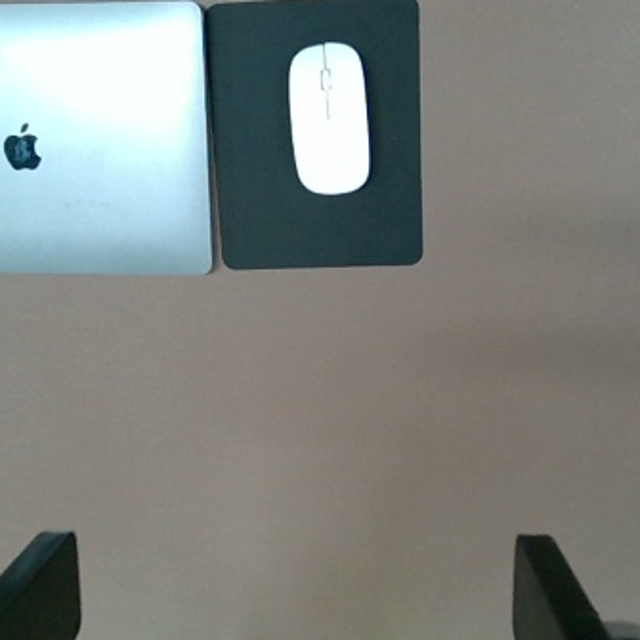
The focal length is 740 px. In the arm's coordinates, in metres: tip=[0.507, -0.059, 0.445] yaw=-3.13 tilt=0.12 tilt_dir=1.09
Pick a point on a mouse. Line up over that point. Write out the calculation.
Mouse: pixel (329, 127)
Where the gripper would land: (360, 262)
Offset right in the picture ≈ -0.022 m
Offset up in the picture ≈ 0.108 m
Picture right, in the arm's axes = (cos(yaw), sin(yaw)) = (cos(-3.13), sin(-3.13)) = (-1.000, -0.012)
Picture up, in the arm's axes = (-sin(yaw), cos(yaw)) = (0.012, -1.000)
Move = offset right × picture right + offset up × picture up = -0.022 × (-1.000, -0.012) + 0.108 × (0.012, -1.000) = (0.023, -0.108) m
New position = tip + move = (0.507, -0.059) + (0.023, -0.108) = (0.530, -0.167) m
Distance to move = √(0.023² + (-0.108)²) = 0.110 m
Lined up to begin with (within 0.02 m)? 0.110 ≥ 0.02, so no
